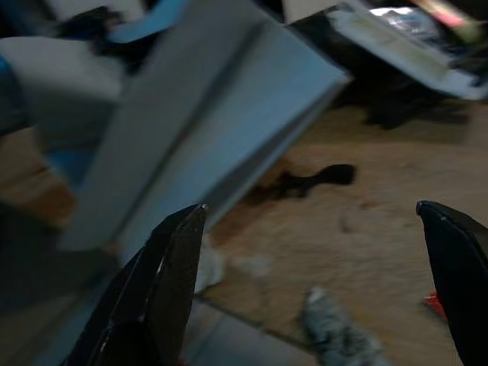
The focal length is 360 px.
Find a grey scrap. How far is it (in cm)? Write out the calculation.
Location: (335, 337)
Endpoints: (316, 356), (363, 330)
Span in pixels = √((363 - 316)² + (356 - 330)²) = 54 px
Actual span ≈ 2.9 cm
Distance = focal length × actual span / span in pixels = 360 × 2.9 / 54 = 19.3 cm
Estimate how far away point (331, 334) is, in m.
0.195
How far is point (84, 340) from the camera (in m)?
0.065
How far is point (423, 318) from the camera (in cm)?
19.9
